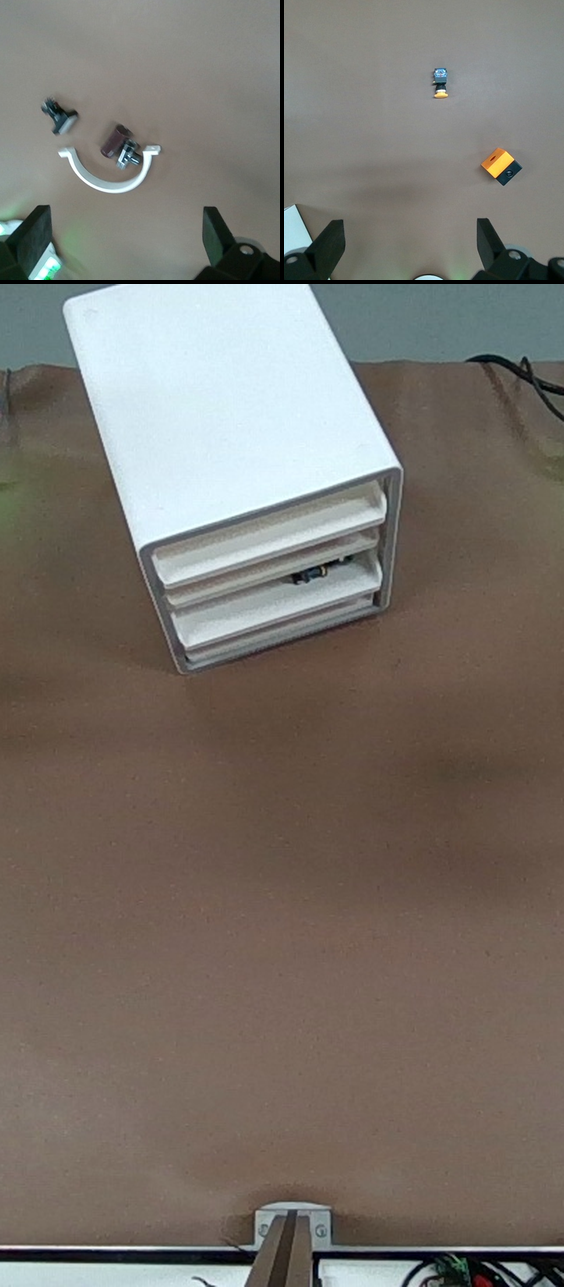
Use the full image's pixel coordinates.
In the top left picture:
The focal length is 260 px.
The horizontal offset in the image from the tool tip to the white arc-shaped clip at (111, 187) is 5.2 cm left.
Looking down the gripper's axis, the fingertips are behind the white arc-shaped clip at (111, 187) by 34.2 cm.
